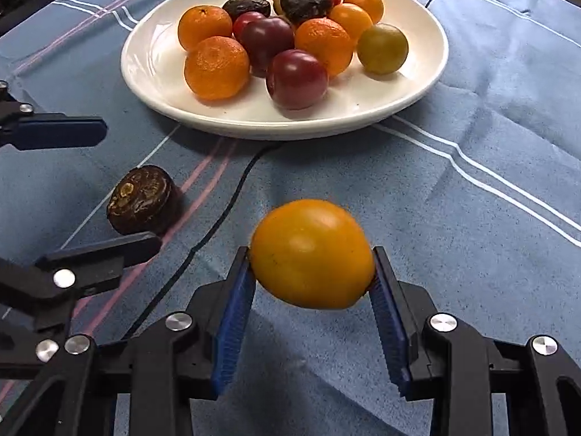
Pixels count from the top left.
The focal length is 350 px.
Please compare the orange tomato and the plate and say which is nearer to the camera.
the orange tomato
Does the orange tomato fit in 8.8 centimetres of space side to side? Yes or no?
yes
Tell me how far it is between the orange tomato @ x=311, y=254 and the plate @ x=413, y=93. Don't use digits.
thirteen centimetres
